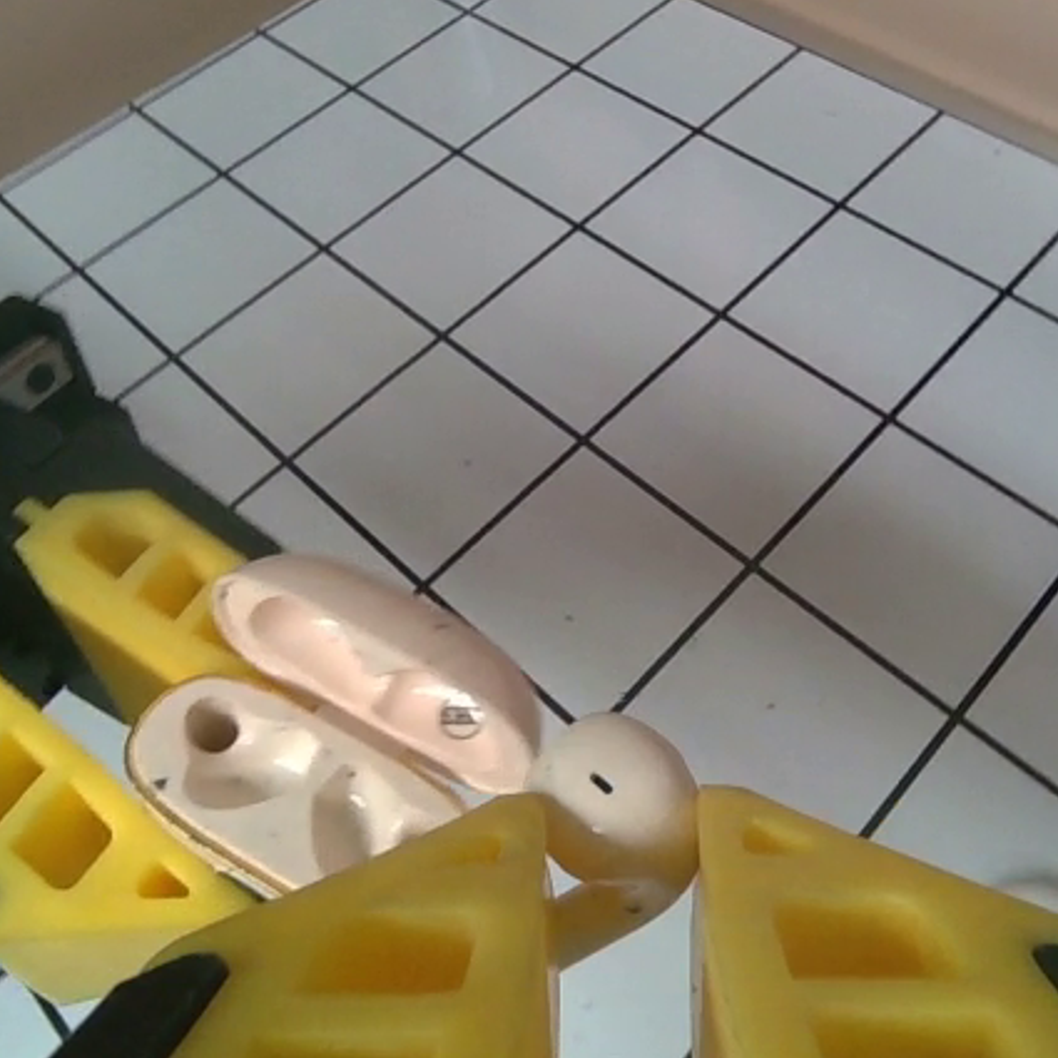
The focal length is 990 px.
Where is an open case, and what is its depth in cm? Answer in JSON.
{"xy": [339, 738], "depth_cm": 13.8}
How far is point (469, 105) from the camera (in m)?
0.599
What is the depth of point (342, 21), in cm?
65.9
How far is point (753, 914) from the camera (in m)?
0.067
